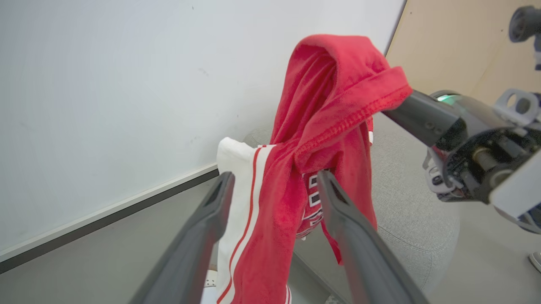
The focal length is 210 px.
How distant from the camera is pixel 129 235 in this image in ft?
2.087

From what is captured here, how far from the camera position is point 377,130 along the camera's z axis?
59.6 centimetres

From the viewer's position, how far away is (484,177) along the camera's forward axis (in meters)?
0.111

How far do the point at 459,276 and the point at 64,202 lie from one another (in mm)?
1246

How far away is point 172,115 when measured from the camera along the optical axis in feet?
2.044

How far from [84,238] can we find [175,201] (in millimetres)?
279

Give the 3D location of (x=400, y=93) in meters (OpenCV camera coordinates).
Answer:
(0.079, -0.042, 0.125)

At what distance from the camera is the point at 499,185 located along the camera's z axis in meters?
0.103

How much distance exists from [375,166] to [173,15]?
61.4cm

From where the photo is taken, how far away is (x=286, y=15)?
72.6 cm

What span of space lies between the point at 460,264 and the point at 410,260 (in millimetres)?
594

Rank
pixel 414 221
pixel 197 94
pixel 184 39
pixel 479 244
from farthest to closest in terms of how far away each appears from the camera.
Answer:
pixel 479 244
pixel 197 94
pixel 184 39
pixel 414 221

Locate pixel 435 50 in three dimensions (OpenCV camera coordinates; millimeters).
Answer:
(1017, -690, 1232)

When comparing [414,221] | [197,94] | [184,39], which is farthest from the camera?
[197,94]

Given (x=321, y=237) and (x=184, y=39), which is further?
(x=184, y=39)

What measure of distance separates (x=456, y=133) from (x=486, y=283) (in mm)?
922

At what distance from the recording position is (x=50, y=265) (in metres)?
0.529

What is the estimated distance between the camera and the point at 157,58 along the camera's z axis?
52.2cm

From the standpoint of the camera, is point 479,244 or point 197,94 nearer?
point 197,94

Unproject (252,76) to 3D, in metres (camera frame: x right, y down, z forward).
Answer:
(-0.069, -0.316, 0.761)

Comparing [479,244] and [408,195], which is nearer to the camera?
[408,195]

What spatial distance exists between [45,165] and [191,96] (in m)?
0.399

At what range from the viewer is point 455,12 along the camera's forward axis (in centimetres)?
109.2
